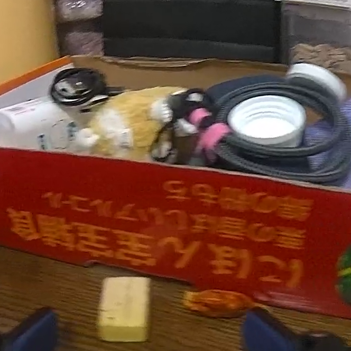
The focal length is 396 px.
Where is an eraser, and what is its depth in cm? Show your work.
Pixel: (125, 309)
Edges: (97, 309), (149, 310)
Size in pixels = √((149 − 97)² + (310 − 309)²) = 52 px
Real size ≈ 2.4 cm
Depth = focal length × real size / size in pixels = 396 × 2.4 / 52 = 18.3 cm
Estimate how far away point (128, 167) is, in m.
0.163
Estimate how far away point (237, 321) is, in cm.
17.8
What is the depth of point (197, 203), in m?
0.162
